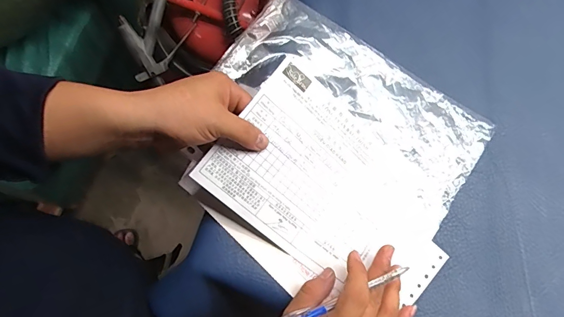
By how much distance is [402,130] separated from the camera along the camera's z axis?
426mm

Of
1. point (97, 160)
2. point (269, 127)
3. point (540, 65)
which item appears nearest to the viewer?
point (269, 127)

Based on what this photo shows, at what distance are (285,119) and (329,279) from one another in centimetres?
16.1

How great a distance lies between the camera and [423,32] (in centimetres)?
49.1

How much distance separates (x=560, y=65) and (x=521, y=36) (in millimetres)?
59

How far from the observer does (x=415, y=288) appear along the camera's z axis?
0.378 m

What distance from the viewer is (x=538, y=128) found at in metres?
0.444

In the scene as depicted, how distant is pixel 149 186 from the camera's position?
125.8 cm

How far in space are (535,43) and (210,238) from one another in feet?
1.524

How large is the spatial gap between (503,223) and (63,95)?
44.1 cm

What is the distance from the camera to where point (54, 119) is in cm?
29.7

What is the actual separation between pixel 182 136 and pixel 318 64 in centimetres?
19.7

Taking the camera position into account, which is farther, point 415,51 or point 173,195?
point 173,195

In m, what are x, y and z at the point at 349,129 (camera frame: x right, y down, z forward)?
(0.072, -0.031, 0.405)

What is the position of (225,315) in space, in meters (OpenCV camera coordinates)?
(-0.062, 0.170, 0.411)

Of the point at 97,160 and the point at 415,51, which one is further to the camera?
the point at 97,160

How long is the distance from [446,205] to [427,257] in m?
0.060

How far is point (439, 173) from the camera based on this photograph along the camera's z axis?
41.6 cm

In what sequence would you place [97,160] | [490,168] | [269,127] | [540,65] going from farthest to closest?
[97,160] > [540,65] > [490,168] > [269,127]

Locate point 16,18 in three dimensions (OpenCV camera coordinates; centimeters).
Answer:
(-49.2, -25.8, 70.1)

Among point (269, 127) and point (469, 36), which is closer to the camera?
point (269, 127)

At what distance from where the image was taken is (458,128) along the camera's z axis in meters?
0.432

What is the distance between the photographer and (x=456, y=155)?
0.421 m
